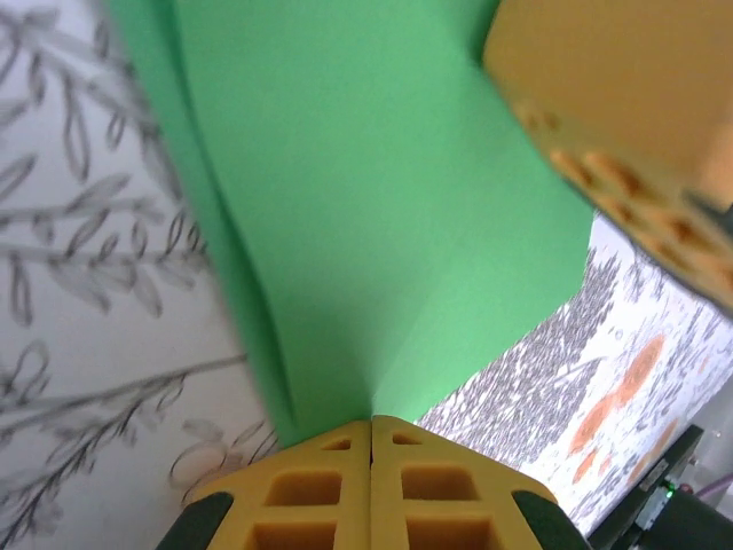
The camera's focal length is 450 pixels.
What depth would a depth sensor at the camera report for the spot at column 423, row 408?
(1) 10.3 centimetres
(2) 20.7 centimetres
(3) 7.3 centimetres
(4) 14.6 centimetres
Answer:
1
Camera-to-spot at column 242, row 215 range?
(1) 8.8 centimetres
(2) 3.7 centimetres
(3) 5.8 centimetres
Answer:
3
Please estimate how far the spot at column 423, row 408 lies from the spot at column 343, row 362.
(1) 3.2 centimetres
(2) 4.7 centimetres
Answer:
1
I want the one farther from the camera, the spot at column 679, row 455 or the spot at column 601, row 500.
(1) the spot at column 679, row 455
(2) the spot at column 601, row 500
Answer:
1
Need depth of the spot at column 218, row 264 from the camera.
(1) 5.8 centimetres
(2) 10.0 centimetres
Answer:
1
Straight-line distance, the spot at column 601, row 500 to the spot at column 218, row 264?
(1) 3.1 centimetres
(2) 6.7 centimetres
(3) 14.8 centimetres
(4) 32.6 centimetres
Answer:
4
